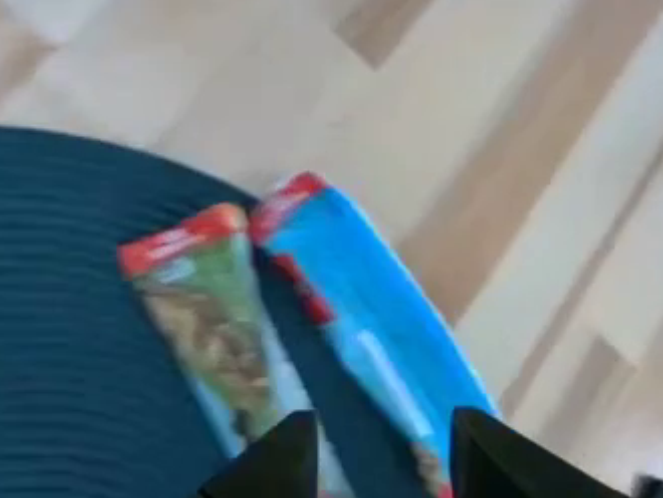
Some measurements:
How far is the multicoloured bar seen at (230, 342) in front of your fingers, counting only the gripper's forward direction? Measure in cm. 10.1
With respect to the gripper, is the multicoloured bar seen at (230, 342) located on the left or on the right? left
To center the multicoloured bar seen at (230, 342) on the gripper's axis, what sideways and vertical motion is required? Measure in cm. 4.3 left, 2.2 down
